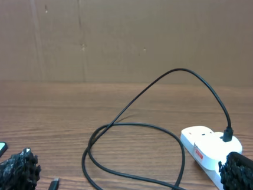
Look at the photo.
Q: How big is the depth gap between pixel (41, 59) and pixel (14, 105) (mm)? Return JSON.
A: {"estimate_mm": 111}
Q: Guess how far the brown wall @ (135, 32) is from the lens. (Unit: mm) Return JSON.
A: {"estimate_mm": 566}
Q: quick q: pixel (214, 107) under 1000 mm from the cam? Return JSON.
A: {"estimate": true}
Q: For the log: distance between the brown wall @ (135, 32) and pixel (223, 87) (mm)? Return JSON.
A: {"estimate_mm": 328}
